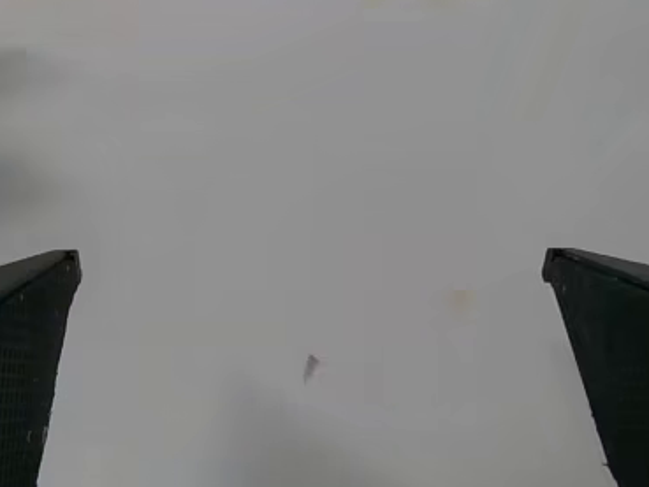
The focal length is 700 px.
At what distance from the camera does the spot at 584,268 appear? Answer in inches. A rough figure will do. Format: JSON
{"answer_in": 4}
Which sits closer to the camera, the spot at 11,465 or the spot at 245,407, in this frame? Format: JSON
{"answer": "spot at 11,465"}
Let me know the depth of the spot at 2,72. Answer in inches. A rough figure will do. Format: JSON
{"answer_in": 11}
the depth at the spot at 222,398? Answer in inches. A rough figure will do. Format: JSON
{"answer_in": 6}
